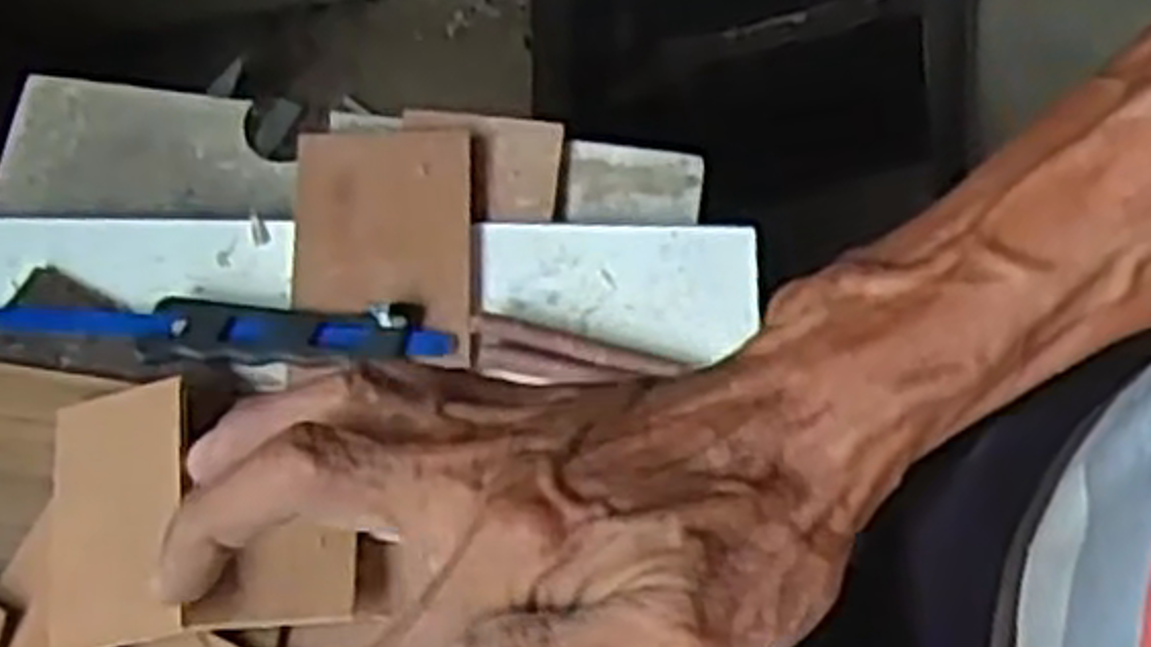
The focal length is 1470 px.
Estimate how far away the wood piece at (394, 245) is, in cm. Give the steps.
Edges: (456, 129), (457, 362)
Actual size: about 11.0 cm
Size in pixels = sqrt((457 - 456)^2 + (362 - 129)^2) = 233 px
Distance = focal length * actual size / size in pixels = 1470 * 11.0 / 233 = 69.4 cm
